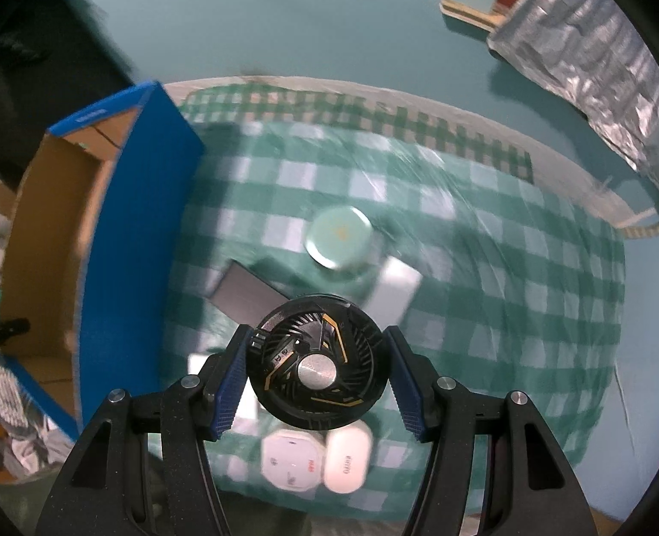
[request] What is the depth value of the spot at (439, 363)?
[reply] 20.9 centimeters
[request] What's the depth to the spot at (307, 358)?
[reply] 9.5 centimeters
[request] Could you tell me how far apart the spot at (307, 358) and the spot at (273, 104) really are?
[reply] 77.0 centimeters
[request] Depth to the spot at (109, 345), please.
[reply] 14.0 centimeters
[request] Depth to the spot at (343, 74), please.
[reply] 57.9 centimeters
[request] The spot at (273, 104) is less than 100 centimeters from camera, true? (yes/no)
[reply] Yes
